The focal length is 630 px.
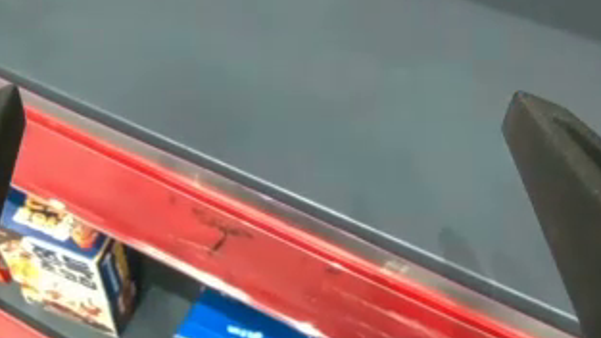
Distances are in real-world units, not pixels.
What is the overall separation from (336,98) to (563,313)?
0.12 metres

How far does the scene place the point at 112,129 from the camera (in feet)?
0.87

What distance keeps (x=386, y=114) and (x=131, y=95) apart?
0.12 meters

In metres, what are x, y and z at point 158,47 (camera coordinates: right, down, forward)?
(-0.069, -0.059, 0.294)

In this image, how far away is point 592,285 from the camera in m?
0.10

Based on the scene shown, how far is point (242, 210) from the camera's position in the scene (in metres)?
0.26

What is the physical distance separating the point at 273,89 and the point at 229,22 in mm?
47

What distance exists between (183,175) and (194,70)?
0.180 ft

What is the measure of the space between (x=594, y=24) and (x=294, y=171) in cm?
18.8

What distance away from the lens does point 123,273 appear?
1.732 feet

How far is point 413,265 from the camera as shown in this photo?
24.7cm

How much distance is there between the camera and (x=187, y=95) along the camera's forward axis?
0.920 ft

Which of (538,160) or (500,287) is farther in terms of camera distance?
(500,287)

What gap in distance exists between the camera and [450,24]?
32.7cm

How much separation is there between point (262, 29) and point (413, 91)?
7.9cm

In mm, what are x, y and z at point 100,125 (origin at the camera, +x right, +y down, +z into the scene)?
(-88, -19, 265)

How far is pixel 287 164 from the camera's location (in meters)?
0.27

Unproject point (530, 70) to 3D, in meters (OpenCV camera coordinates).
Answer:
(0.111, -0.048, 0.317)

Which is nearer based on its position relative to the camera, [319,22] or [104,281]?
[319,22]

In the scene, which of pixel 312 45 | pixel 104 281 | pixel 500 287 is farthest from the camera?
pixel 104 281

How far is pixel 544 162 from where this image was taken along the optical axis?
0.12 m

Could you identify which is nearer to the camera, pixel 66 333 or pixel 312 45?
pixel 312 45

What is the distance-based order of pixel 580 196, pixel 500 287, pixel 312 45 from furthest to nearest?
pixel 312 45 > pixel 500 287 > pixel 580 196
